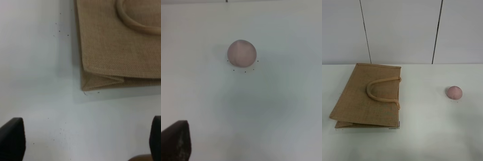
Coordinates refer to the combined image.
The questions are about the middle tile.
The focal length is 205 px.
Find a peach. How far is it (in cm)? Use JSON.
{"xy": [241, 52], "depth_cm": 44.9}
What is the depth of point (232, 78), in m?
0.453
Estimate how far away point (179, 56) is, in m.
0.498
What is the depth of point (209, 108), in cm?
40.2
